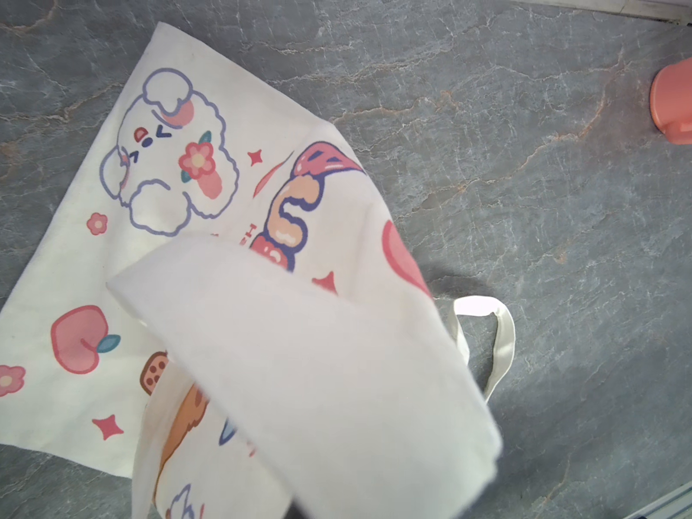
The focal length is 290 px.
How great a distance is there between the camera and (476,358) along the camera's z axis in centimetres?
37.6

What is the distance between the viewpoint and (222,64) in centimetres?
25.9

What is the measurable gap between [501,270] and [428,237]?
0.114 meters

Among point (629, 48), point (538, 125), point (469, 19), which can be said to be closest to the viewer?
point (469, 19)

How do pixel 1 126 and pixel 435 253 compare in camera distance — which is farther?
pixel 435 253

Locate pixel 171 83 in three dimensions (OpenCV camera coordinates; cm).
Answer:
(-15.2, -14.3, 24.4)

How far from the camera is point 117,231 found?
23.3cm

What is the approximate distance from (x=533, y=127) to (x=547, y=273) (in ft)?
0.588

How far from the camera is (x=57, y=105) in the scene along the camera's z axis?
224 mm

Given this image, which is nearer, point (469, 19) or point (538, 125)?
point (469, 19)

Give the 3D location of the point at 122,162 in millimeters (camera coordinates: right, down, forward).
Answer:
(-188, -76, 235)

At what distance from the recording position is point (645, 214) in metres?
0.465

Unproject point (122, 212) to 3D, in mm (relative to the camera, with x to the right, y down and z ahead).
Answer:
(-187, -37, 233)

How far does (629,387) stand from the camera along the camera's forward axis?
0.476 metres

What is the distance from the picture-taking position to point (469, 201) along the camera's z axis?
35.8cm

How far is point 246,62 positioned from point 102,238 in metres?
0.195

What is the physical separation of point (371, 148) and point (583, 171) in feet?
1.036

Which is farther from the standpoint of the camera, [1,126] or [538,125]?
[538,125]

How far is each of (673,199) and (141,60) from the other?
73.8 cm

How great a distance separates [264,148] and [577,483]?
609 millimetres

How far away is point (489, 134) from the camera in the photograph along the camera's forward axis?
36.3 centimetres

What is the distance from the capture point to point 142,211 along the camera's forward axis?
235 millimetres

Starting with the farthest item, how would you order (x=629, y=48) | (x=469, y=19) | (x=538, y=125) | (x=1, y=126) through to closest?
(x=629, y=48) > (x=538, y=125) > (x=469, y=19) > (x=1, y=126)
